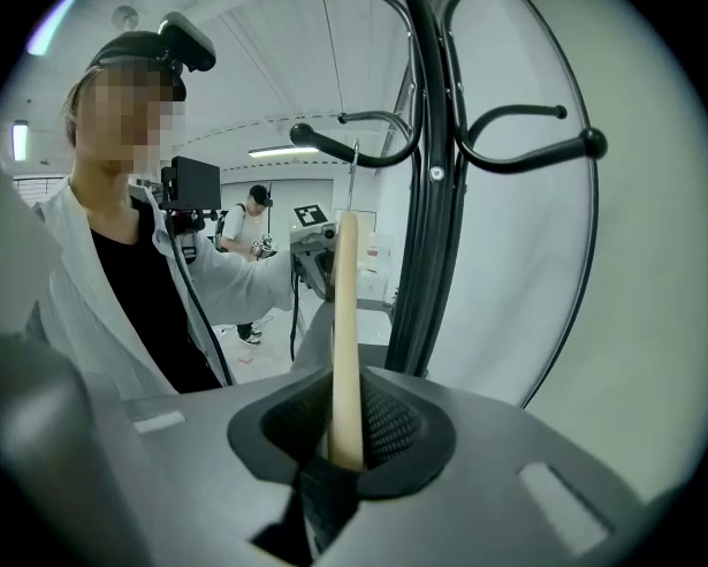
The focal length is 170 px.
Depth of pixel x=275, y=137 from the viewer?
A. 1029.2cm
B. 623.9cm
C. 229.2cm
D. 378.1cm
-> C
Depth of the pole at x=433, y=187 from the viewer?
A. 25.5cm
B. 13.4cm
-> B
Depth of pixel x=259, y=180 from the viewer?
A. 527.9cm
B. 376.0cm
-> B
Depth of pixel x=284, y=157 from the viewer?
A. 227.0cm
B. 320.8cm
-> B
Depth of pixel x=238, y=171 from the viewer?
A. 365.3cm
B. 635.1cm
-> A
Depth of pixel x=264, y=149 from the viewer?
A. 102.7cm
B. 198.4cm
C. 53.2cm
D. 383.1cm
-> B
